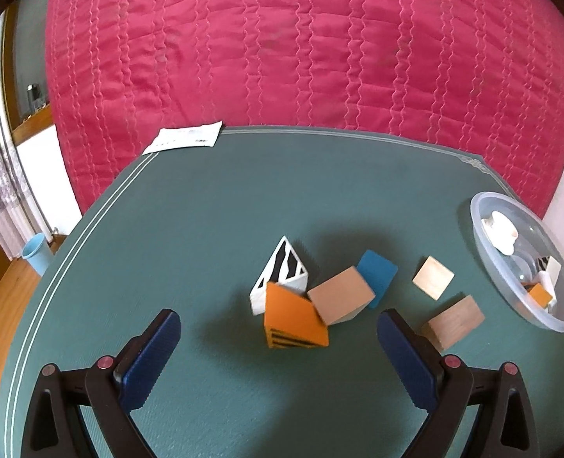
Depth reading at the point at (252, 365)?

5.3in

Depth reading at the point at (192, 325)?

6.1in

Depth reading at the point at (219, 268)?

7.7in

